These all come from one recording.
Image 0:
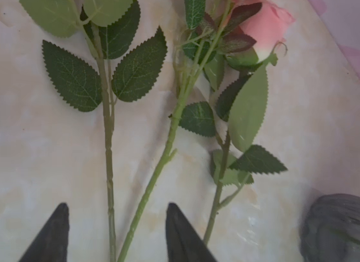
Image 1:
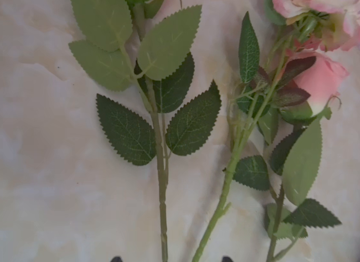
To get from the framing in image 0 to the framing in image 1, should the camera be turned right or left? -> left
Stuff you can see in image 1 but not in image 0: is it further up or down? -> up
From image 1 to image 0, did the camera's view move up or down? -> down
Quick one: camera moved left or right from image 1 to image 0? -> right
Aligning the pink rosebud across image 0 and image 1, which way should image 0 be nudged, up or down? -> down
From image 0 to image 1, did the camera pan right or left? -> left
